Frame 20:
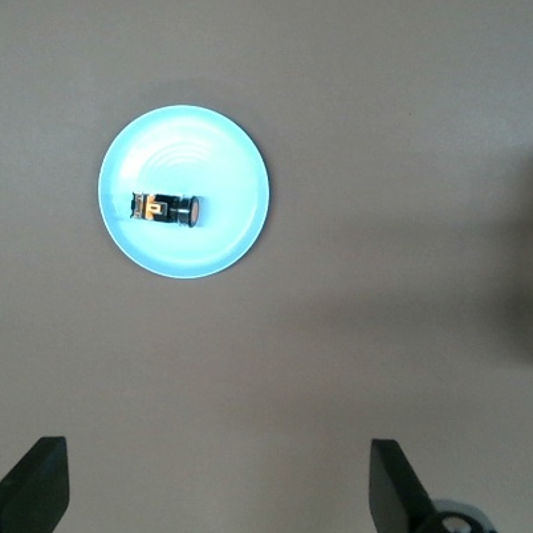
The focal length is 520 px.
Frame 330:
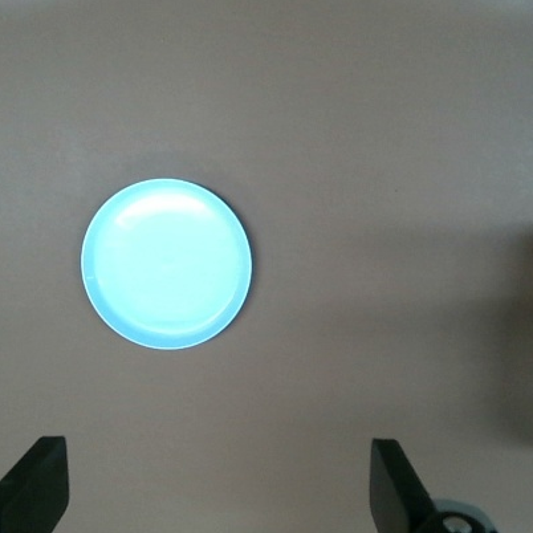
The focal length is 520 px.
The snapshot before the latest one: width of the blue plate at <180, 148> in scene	18.9cm
